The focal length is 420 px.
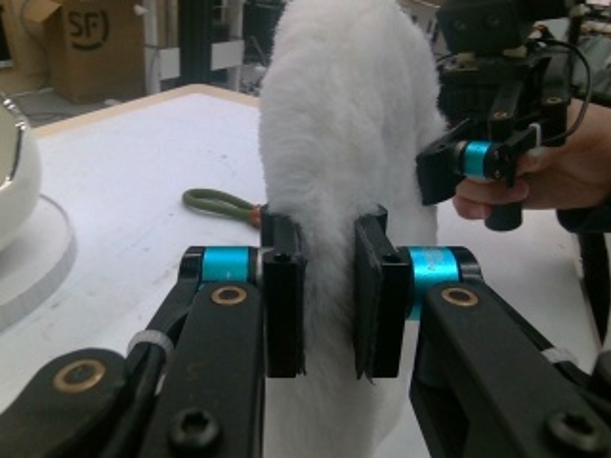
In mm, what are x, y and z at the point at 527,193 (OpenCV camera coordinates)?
(135, -21, 258)

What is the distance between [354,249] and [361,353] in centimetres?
2.4

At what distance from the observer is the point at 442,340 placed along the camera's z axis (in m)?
0.067

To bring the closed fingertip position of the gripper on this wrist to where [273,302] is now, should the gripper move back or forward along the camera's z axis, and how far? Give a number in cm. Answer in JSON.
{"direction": "back", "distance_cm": 3.1}

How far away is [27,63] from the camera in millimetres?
2289

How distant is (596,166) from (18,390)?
33.8cm

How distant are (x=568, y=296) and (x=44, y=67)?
9.325 feet

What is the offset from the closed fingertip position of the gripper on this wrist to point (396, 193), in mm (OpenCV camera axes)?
(26, -19, 21)

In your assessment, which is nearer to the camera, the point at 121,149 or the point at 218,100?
the point at 121,149

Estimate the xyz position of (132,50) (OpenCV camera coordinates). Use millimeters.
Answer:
(-970, -1002, 2263)

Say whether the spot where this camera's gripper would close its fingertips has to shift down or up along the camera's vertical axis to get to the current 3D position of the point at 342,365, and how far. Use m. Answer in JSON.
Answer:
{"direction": "down", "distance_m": 0.026}

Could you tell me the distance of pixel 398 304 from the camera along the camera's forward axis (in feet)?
0.272

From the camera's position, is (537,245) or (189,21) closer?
(537,245)

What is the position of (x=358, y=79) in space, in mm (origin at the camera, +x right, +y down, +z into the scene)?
(13, -38, 105)

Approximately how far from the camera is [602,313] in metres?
0.307

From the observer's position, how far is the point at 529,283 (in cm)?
32.5

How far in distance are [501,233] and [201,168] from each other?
11.40 inches

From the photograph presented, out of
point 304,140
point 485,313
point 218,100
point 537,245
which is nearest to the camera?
point 485,313

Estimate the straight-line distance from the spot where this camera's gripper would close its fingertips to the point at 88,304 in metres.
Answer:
0.182

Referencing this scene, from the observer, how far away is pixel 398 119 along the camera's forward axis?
0.411 ft

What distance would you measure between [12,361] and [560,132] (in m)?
0.293

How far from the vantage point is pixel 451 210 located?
410 millimetres

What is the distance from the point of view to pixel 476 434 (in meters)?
0.056

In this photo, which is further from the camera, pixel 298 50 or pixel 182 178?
pixel 182 178

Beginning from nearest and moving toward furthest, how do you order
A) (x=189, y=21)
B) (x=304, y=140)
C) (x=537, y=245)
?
(x=304, y=140)
(x=537, y=245)
(x=189, y=21)

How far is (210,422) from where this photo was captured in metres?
0.046

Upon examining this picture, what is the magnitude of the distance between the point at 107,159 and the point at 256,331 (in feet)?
1.286
